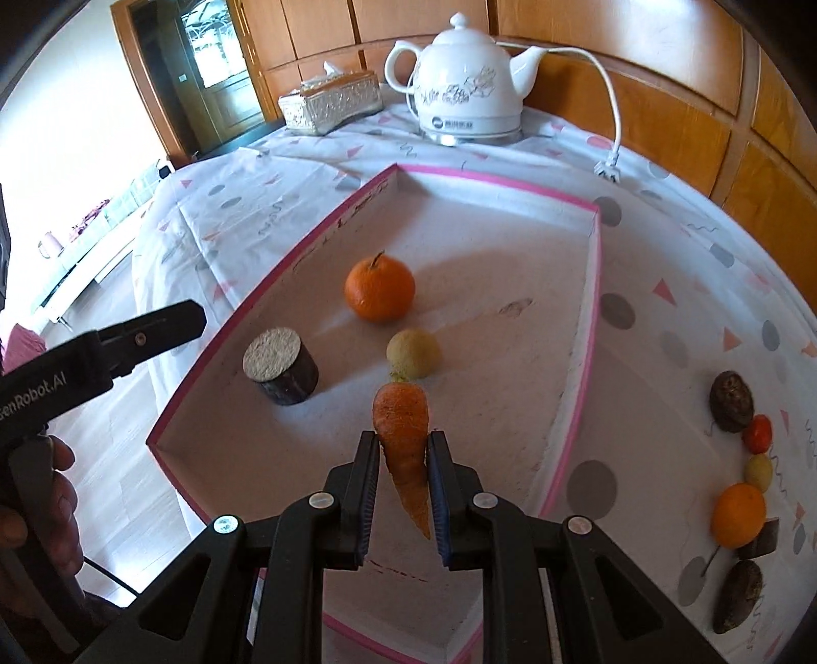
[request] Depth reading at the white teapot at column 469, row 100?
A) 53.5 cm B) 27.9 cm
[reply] B)
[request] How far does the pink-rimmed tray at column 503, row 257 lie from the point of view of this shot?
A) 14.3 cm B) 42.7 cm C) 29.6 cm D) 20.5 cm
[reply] D)
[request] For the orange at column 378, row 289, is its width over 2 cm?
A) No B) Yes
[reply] B)
